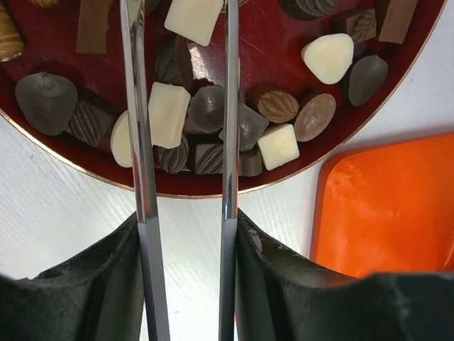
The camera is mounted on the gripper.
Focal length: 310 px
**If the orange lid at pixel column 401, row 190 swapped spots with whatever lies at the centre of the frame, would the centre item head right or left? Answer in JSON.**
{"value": "right"}

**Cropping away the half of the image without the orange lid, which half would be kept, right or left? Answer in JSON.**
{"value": "right"}

